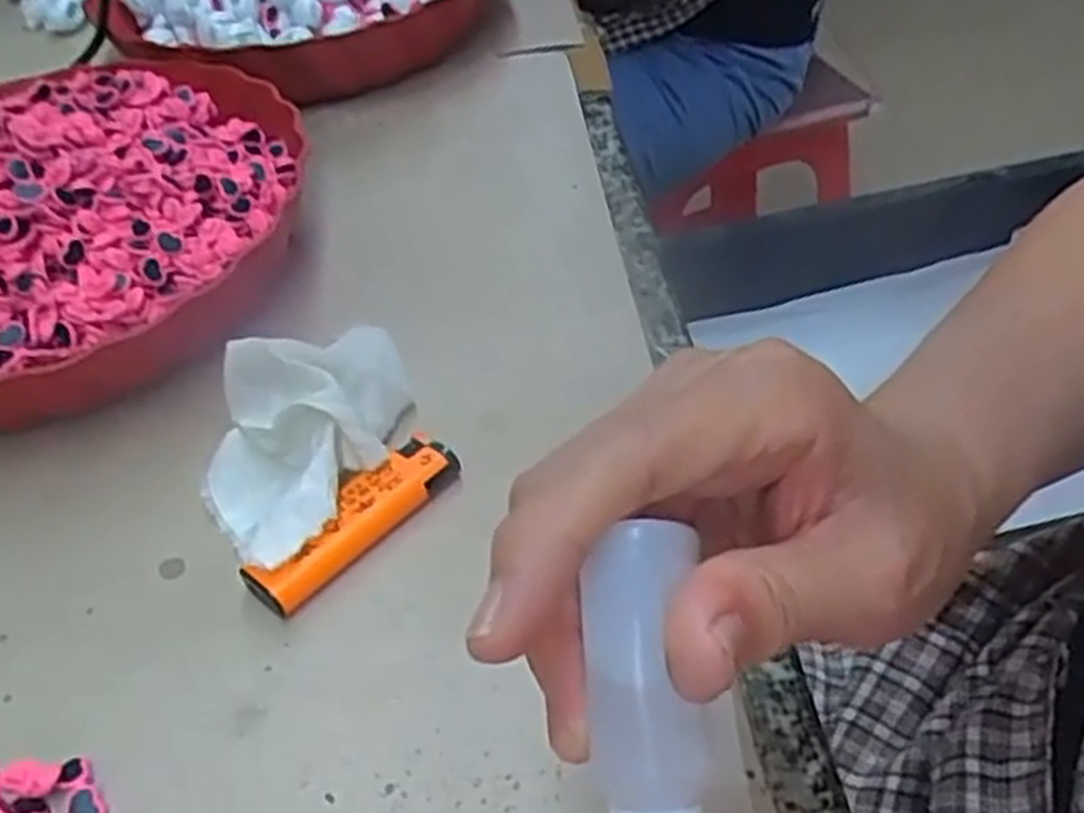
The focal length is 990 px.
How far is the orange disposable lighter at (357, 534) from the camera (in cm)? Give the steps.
Opposite edges: (256, 598), (442, 444)
True span ≈ 8.3 cm
Span in the image = √((442 - 256)² + (598 - 444)²) = 241 px
Distance = focal length × true span / span in the image = 990 × 8.3 / 241 = 34.1 cm
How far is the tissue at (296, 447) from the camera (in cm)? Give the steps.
Opposite edges: (276, 338), (276, 567)
True span ≈ 8.1 cm
Span in the image = 567 - 338 = 229 px
Distance = focal length × true span / span in the image = 990 × 8.1 / 229 = 35.0 cm
